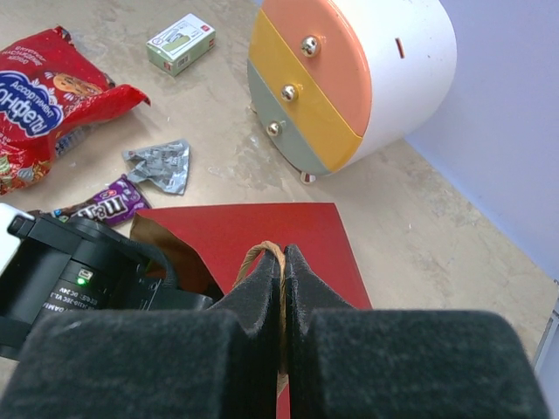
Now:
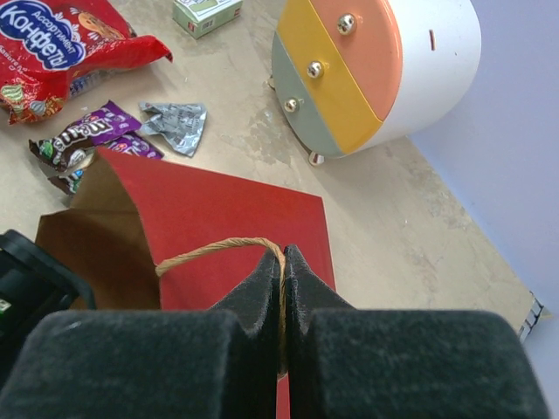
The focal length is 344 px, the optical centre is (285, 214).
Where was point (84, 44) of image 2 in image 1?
[61, 107]
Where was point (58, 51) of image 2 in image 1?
[38, 117]
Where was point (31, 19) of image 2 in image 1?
[10, 90]
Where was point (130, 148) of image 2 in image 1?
[119, 198]
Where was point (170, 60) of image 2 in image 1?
[149, 104]
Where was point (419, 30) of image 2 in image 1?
[384, 40]
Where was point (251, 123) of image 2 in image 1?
[238, 151]
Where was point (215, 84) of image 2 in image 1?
[197, 118]
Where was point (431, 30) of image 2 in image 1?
[397, 38]
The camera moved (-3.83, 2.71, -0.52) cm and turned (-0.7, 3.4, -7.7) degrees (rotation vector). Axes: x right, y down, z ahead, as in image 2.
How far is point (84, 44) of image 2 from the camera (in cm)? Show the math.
In image 1: (61, 107)
Lens distortion: small
Without the rotation = (61, 107) rotated by (0.7, -3.4, 7.7) degrees = (47, 66)
Disparity in x = 47 - 84 = -37 px
Pixels from centre = 47 - 285 = -238 px
Depth = (focal length * move right - pixels from centre * move ahead) / disparity = (344 * (-3.83) - (-238) * (-0.52)) / (-37) = (-1317.52 - 123.76) / (-37) = -1441.28 / (-37) = 39.0 cm
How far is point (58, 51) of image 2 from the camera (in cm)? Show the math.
In image 1: (38, 117)
Lens distortion: small
Without the rotation = (38, 117) rotated by (0.7, -3.4, 7.7) degrees = (21, 73)
Disparity in x = 21 - 58 = -37 px
Pixels from centre = 21 - 285 = -264 px
Depth = (focal length * move right - pixels from centre * move ahead) / disparity = (344 * (-3.83) - (-264) * (-0.52)) / (-37) = (-1317.52 - 137.28) / (-37) = -1454.8 / (-37) = 39.3 cm
